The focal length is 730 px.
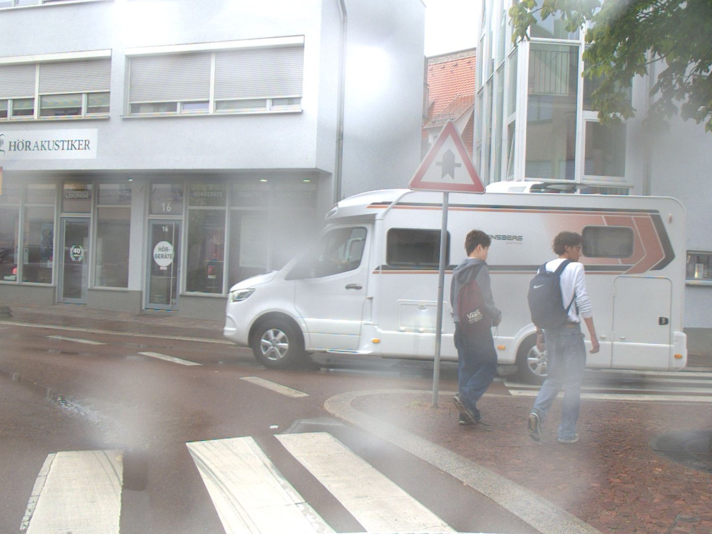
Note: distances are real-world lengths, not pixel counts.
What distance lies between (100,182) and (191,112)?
11.8ft

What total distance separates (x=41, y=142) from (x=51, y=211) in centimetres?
554

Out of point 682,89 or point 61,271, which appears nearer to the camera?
point 682,89

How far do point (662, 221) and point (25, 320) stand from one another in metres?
13.1

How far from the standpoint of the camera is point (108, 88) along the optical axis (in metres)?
17.8

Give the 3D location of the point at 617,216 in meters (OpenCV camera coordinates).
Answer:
(3.69, -0.68, 10.12)

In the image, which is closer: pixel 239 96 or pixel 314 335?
pixel 314 335

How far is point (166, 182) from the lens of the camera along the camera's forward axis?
59.7 feet

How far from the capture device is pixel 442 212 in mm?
10479

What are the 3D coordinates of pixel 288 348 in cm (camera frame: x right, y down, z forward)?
(-98, 115, 1072)

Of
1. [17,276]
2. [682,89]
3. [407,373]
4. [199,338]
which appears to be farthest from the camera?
[17,276]

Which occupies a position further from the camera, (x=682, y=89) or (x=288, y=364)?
(x=288, y=364)

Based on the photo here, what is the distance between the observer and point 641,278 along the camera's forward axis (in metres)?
10.0

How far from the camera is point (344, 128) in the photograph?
1696 cm

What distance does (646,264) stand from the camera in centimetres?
1009

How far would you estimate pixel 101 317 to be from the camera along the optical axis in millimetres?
17225

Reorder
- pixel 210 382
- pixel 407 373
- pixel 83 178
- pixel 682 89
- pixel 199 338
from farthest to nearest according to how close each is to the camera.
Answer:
pixel 83 178
pixel 199 338
pixel 407 373
pixel 210 382
pixel 682 89

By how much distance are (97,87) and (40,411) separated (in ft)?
40.1

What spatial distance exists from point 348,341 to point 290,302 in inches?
40.5

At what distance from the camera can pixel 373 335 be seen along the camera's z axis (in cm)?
1070

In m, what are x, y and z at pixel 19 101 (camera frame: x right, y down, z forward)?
(-8.57, -4.02, 18.76)

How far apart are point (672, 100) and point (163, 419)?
19.3 feet

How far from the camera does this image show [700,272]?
9958 millimetres
